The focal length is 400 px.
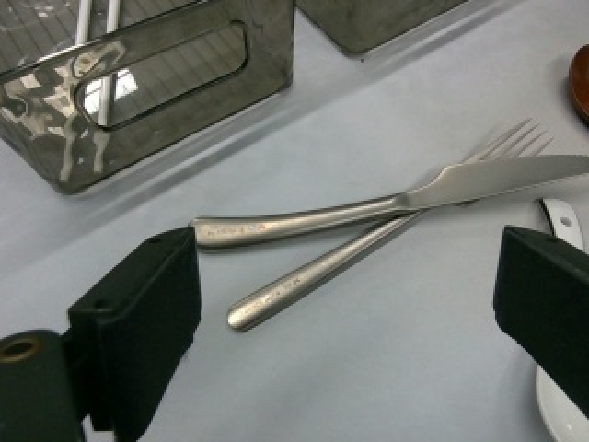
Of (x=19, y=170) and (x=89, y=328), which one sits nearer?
(x=89, y=328)

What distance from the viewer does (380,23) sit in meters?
0.248

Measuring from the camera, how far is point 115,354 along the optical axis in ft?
0.215

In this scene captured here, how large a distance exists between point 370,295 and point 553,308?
120 millimetres

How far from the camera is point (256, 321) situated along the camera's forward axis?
0.617 ft

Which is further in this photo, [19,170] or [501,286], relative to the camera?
[19,170]

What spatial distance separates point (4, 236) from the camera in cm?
20.8

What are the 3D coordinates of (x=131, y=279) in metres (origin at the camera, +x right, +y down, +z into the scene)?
(-0.030, 0.011, 0.075)

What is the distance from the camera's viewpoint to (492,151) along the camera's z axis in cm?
22.9

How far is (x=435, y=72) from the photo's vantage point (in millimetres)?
259

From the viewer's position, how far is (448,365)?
17.9 cm

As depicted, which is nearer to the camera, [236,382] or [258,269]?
[236,382]

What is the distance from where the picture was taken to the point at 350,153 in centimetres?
23.1

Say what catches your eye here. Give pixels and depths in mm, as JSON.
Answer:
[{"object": "knife", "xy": [440, 188], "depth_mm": 206}]

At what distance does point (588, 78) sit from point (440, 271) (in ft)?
0.526

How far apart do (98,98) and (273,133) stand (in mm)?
104

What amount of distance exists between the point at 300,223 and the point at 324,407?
0.286ft

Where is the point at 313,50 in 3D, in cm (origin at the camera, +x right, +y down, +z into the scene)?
(1.3, -11.4, 26.7)
